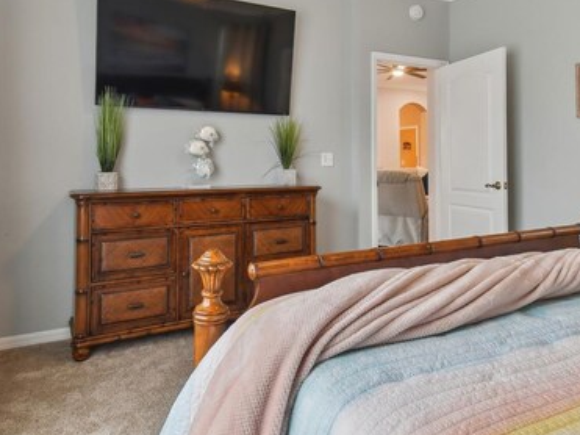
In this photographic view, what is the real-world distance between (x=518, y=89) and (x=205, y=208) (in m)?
2.67

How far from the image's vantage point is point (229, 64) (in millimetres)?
3191

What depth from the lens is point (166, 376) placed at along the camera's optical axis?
2.40 m

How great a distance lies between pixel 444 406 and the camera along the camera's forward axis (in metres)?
0.80

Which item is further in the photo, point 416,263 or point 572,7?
point 572,7

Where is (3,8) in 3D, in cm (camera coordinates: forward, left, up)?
(258, 172, 126)

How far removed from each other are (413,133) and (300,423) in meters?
8.60

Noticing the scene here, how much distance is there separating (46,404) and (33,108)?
5.54 ft

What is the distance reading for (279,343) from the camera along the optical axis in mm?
977

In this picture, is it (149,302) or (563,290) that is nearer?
(563,290)

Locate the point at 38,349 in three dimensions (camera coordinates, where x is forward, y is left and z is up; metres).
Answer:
(2.76, 1.51, -0.78)

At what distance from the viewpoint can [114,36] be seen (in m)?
2.81

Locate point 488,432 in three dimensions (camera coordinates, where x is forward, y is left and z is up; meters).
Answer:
(0.73, -0.31, -0.33)

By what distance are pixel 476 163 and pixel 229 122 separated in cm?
204

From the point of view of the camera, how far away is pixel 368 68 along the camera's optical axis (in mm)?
3663

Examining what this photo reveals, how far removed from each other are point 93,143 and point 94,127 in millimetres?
103

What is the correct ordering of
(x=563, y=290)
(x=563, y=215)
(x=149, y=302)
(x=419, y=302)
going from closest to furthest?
(x=419, y=302)
(x=563, y=290)
(x=149, y=302)
(x=563, y=215)

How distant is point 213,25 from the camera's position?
309 cm

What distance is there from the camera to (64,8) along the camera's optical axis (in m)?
2.73

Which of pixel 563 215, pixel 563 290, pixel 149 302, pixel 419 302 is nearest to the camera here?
pixel 419 302

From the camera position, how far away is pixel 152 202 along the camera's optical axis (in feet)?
8.63

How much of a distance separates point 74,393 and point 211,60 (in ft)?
7.26
